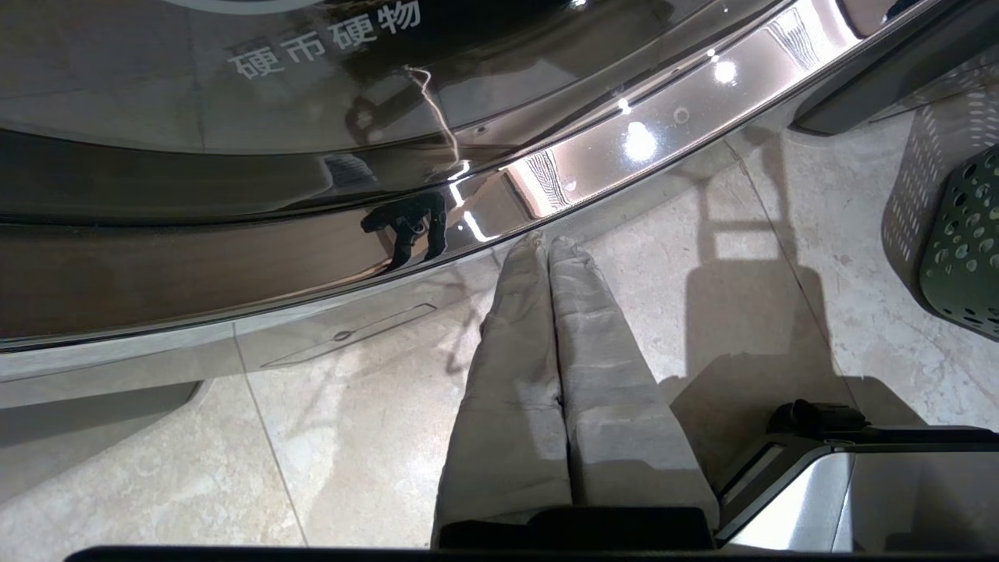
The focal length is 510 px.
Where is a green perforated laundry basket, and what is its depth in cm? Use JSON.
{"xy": [958, 270], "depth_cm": 56.5}
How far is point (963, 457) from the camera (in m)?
0.362
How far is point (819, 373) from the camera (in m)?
0.625
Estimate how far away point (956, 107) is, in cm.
65.9
